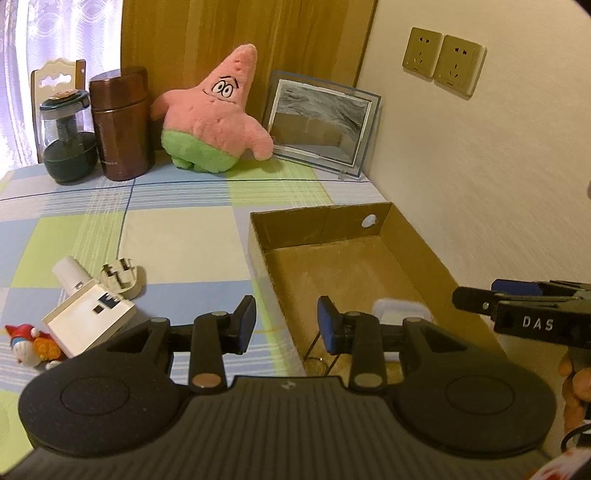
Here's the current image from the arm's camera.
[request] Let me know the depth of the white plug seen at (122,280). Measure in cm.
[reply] 27.2 centimeters.
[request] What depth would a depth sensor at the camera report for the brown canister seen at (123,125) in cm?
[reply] 38.2 centimeters.
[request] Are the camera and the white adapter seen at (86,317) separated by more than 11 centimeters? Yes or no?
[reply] Yes.
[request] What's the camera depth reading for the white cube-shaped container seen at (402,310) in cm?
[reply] 26.1 centimeters.
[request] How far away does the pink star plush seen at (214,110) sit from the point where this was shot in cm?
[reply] 40.8 centimeters.
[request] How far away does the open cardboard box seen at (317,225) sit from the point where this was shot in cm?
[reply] 36.6 centimeters.
